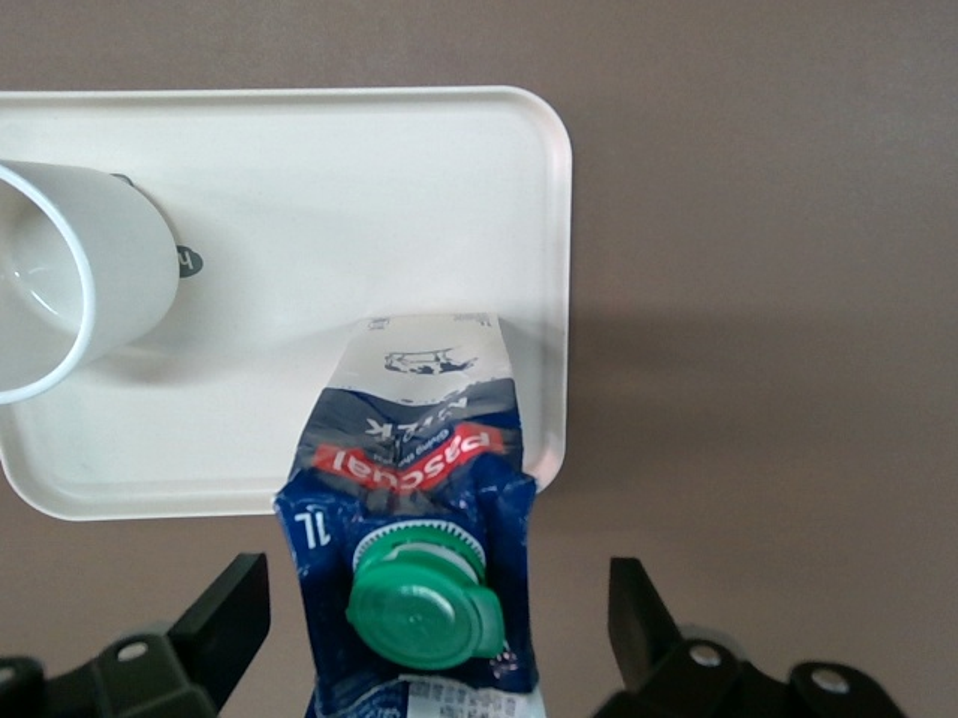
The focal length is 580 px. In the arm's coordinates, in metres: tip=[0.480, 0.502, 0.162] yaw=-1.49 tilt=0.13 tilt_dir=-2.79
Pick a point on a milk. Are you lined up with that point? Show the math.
Milk: pixel (416, 578)
Where the gripper would land: (444, 572)
Error right in the picture ≈ -0.005 m
Error up in the picture ≈ 0.022 m
Picture right, in the arm's axes = (cos(yaw), sin(yaw)) = (cos(-1.49), sin(-1.49)) = (0.081, -0.997)
Picture up, in the arm's axes = (-sin(yaw), cos(yaw)) = (0.997, 0.081)
Move = error right × picture right + error up × picture up = -0.005 × (0.081, -0.997) + 0.022 × (0.997, 0.081) = (0.022, 0.007) m
New position = tip + move = (0.480, 0.502) + (0.022, 0.007) = (0.502, 0.509) m
Distance to move = √(0.022² + 0.007²) = 0.023 m
Lined up (within 0.02 m)? 0.023 ≥ 0.02, so no
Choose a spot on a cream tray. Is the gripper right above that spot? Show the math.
Cream tray: pixel (374, 180)
Where the gripper would land: (444, 572)
Error right in the picture ≈ -0.035 m
Error up in the picture ≈ 0.115 m
Picture right, in the arm's axes = (cos(yaw), sin(yaw)) = (cos(-1.49), sin(-1.49)) = (0.081, -0.997)
Picture up, in the arm's axes = (-sin(yaw), cos(yaw)) = (0.997, 0.081)
Move = error right × picture right + error up × picture up = -0.035 × (0.081, -0.997) + 0.115 × (0.997, 0.081) = (0.112, 0.044) m
New position = tip + move = (0.480, 0.502) + (0.112, 0.044) = (0.592, 0.546) m
Distance to move = √(0.112² + 0.044²) = 0.120 m
Lined up (within 0.02 m)? 0.120 ≥ 0.02, so no
